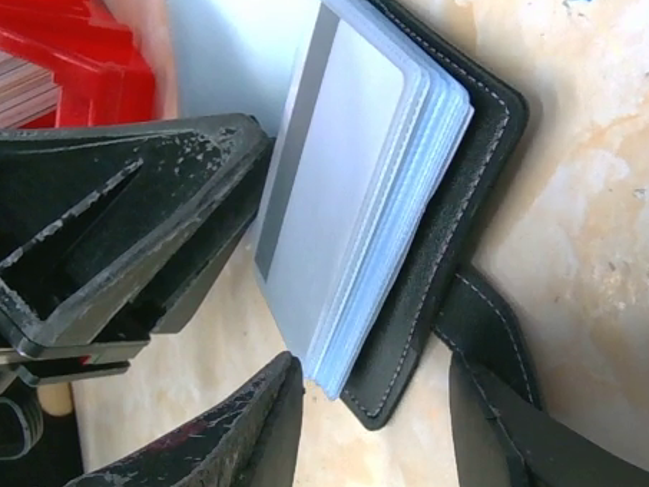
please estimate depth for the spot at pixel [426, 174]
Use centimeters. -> approx. 13.9 centimeters
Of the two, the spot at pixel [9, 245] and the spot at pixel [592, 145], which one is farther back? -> the spot at pixel [9, 245]
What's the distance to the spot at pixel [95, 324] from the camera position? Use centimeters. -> approx. 18.1 centimeters
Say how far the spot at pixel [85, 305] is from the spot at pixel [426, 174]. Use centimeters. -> approx. 9.7 centimeters
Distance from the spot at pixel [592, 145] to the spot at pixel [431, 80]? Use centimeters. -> approx. 3.6 centimeters
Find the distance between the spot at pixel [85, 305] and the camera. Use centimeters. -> approx. 17.1 centimeters
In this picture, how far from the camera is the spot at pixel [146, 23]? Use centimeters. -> approx. 32.8 centimeters
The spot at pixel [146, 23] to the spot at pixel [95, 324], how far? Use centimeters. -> approx. 20.0 centimeters
